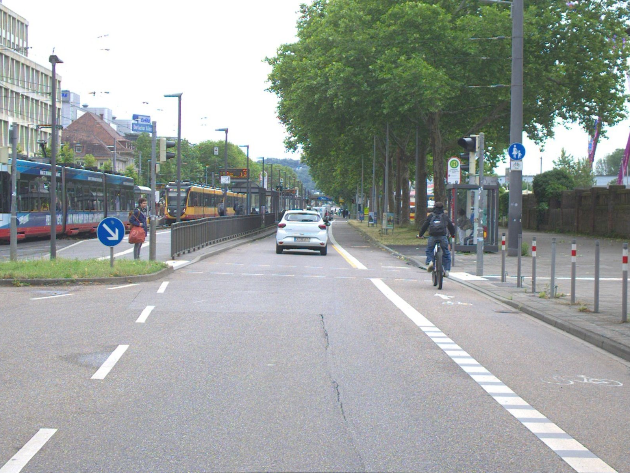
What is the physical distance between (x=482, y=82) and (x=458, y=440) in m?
54.1

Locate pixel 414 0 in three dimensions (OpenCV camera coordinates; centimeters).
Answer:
(459, -1084, 6254)

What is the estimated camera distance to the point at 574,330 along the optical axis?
62.4ft

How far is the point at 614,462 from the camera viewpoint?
8961 millimetres

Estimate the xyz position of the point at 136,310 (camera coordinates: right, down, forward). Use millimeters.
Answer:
(-2681, 1105, 20270)

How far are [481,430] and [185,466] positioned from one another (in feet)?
8.81

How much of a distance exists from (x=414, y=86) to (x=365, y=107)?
14724 millimetres

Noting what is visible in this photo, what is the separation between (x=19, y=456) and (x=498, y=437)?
353cm

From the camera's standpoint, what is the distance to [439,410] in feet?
36.8

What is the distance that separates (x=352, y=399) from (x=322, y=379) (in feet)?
4.49

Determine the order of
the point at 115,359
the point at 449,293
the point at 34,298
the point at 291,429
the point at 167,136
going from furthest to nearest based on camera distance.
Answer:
the point at 167,136, the point at 449,293, the point at 34,298, the point at 115,359, the point at 291,429

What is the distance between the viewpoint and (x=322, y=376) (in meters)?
13.2

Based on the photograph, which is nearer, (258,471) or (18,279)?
(258,471)

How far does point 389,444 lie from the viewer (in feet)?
30.6

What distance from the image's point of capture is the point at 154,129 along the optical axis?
32751 mm

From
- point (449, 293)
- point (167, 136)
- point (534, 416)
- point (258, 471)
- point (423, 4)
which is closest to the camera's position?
point (258, 471)

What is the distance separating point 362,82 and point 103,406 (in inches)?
2089

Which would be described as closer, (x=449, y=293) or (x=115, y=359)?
(x=115, y=359)

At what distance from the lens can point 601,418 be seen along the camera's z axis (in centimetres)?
1096

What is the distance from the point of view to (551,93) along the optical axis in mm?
62851

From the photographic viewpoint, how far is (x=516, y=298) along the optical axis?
25.3 metres

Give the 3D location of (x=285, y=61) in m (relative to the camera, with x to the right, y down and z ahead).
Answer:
(-1.50, -8.79, 68.14)

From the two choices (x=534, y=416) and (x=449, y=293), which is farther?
(x=449, y=293)
